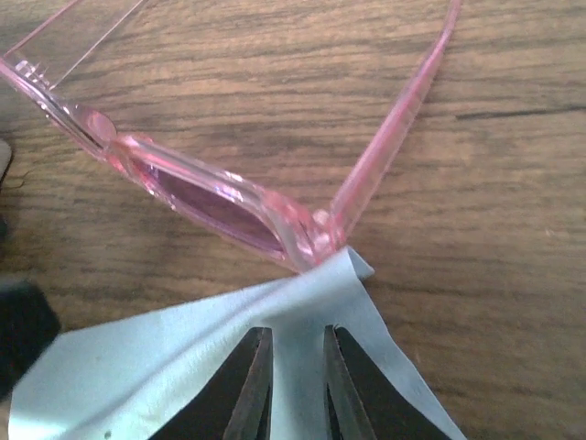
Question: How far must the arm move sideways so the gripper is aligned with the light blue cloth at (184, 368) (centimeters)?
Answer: 3.4 centimeters to the left, more or less.

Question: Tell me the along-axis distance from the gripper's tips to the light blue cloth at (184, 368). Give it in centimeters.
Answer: 0.6 centimeters.

